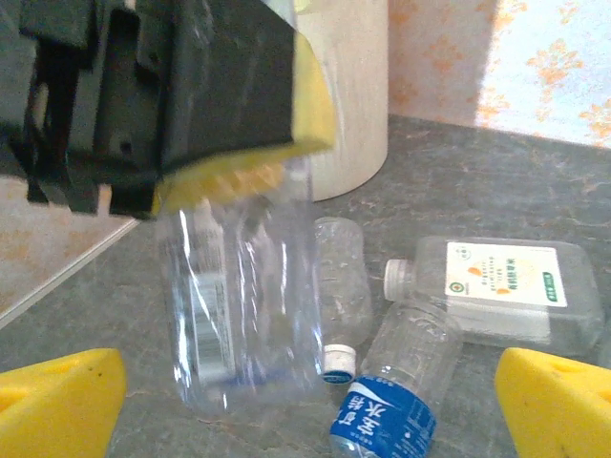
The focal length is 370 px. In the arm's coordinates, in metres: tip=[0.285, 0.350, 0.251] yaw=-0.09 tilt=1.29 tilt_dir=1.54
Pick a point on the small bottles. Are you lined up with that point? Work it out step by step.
Small bottles: at (409, 355)
Where the gripper would land, going straight down: below the image
Error right in the image: about 0.036 m
Error up in the image: about 0.092 m
Image right, in the arm's axes = (cos(yaw), sin(yaw)) = (cos(-0.09), sin(-0.09)) = (0.996, -0.090)
Image up, in the arm's axes = (-sin(yaw), cos(yaw)) = (0.090, 0.996)
Move = error right * image right + error up * image up = 0.036 * (0.996, -0.090) + 0.092 * (0.090, 0.996) = (0.044, 0.088) m
New position = tip + move = (0.285, 0.350) + (0.044, 0.088) = (0.329, 0.438) m
Length of the move = sqrt(0.044^2 + 0.088^2) = 0.098 m
Lined up (within 0.02 m)? 0.098 >= 0.02, so no
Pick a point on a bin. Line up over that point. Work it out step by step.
Bin: at (348, 95)
Where the gripper would land, going straight down: below the image
Error right in the image: about 0.026 m
Error up in the image: about 0.359 m
Image right, in the arm's axes = (cos(yaw), sin(yaw)) = (cos(-0.09), sin(-0.09)) = (0.996, -0.090)
Image up, in the arm's axes = (-sin(yaw), cos(yaw)) = (0.090, 0.996)
Move = error right * image right + error up * image up = 0.026 * (0.996, -0.090) + 0.359 * (0.090, 0.996) = (0.058, 0.355) m
New position = tip + move = (0.285, 0.350) + (0.058, 0.355) = (0.343, 0.705) m
Length of the move = sqrt(0.058^2 + 0.355^2) = 0.360 m
Lined up before the move (within 0.02 m)? 0.360 >= 0.02, so no
